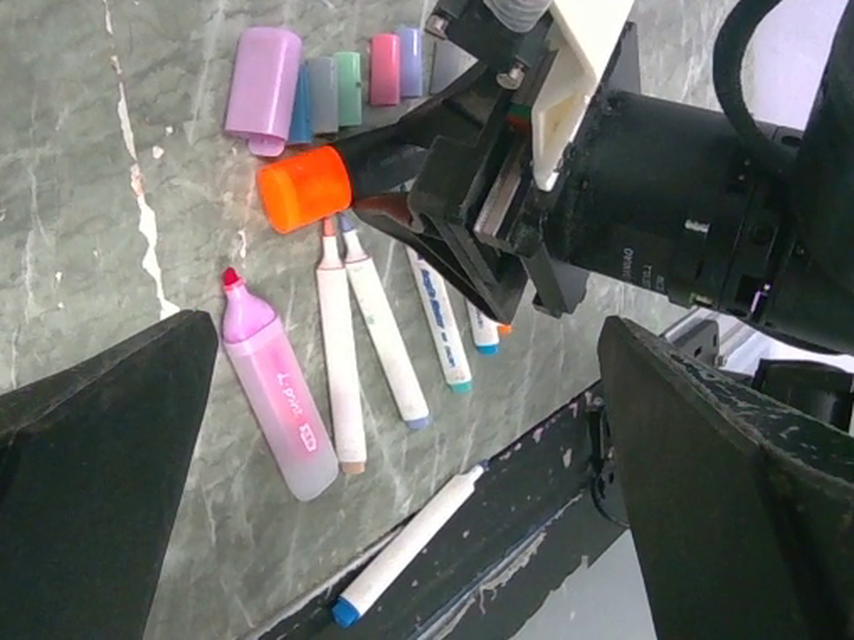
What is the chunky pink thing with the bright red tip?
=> It's a thick pink marker, like a highlighter, with its cap off.
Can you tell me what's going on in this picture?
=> A black robot gripper is by a bright orange cylindrical object on a worn grey-green marbled surface, with uncapped markers and a row of colourful caps around it.
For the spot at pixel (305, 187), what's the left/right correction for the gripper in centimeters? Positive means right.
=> -4.4
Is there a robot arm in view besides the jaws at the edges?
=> Yes, a black robot arm with a gripper reaches in from the right.
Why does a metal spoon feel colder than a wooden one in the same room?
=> Metal conducts heat away from your hand faster than wood does.
